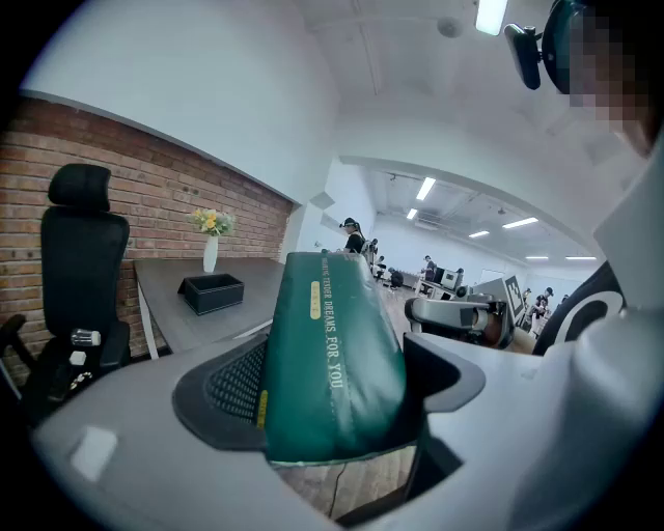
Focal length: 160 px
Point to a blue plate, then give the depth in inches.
blue plate not found

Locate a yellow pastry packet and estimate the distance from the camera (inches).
not in this picture

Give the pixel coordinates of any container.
x=212, y=291

